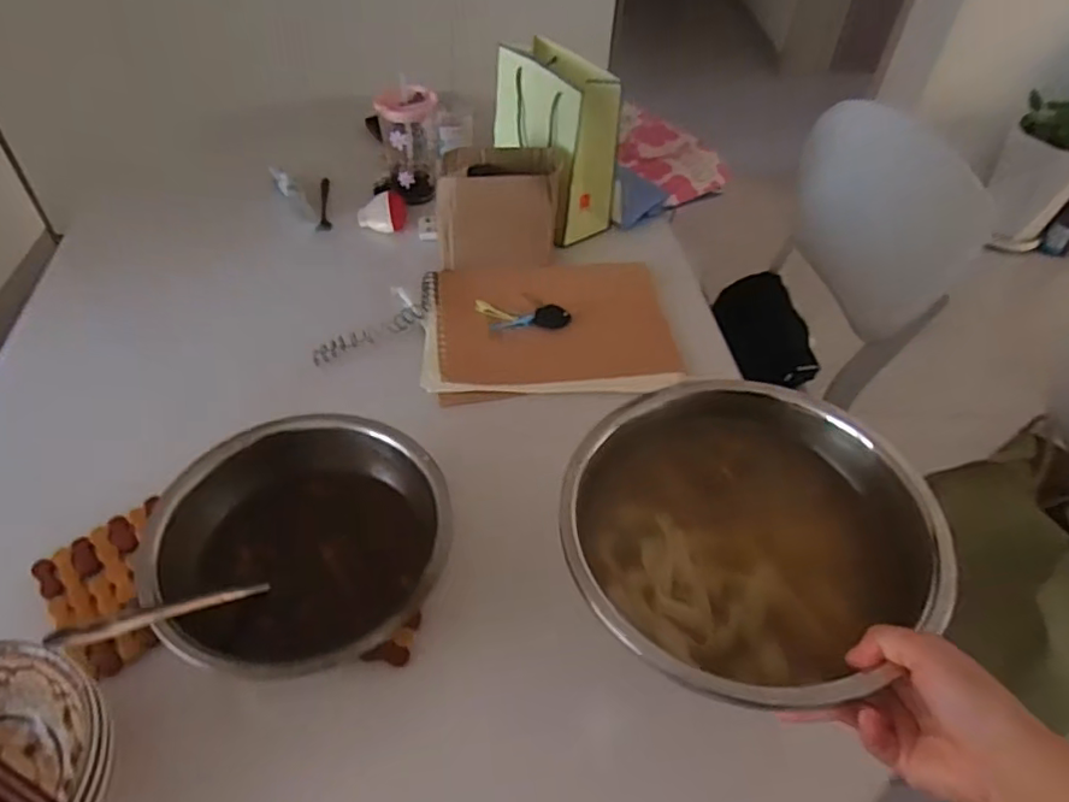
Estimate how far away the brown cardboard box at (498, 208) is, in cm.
91.7
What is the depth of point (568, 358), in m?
0.842
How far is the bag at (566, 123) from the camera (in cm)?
97.5
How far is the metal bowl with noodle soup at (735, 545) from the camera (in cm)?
49.7
